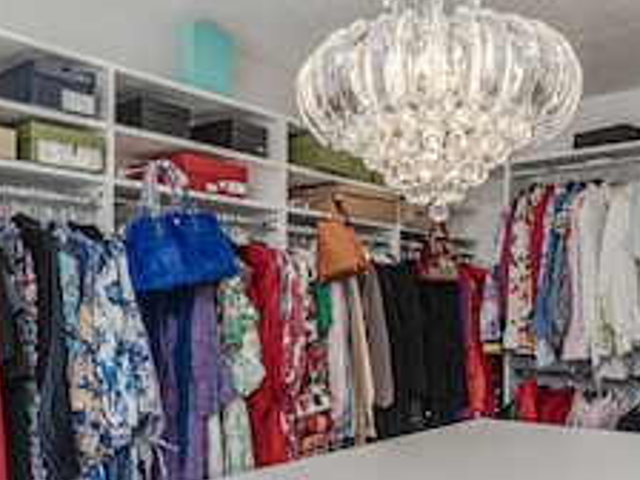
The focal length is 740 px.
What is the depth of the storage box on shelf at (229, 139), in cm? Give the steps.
Opposite edges: (191, 125), (268, 143)
Actual size ≈ 29.8 cm
Size in the image = sqrt((268 - 191)^2 + (143 - 125)^2) = 79 px
Distance = focal length * actual size / size in the image = 740 * 29.8 / 79 = 279.1 cm
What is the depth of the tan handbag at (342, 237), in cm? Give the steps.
Opposite edges: (331, 195), (356, 276)
Actual size ≈ 33.0 cm
Size in the image = sqrt((356 - 331)^2 + (276 - 195)^2) = 85 px
Distance = focal length * actual size / size in the image = 740 * 33.0 / 85 = 287.3 cm
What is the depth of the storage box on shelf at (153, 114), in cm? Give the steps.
Opposite edges: (115, 107), (192, 122)
Actual size ≈ 26.8 cm
Size in the image = sqrt((192 - 115)^2 + (122 - 107)^2) = 78 px
Distance = focal length * actual size / size in the image = 740 * 26.8 / 78 = 254.3 cm
